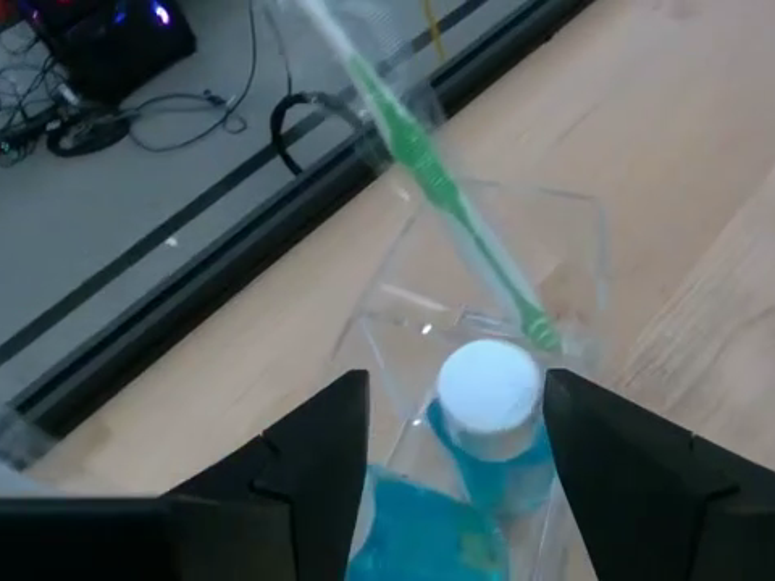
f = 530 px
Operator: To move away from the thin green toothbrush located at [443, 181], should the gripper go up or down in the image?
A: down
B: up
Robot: A
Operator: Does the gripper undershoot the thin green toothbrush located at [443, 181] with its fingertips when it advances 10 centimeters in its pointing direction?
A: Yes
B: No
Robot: B
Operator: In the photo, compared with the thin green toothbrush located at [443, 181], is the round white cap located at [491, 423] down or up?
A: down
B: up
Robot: A
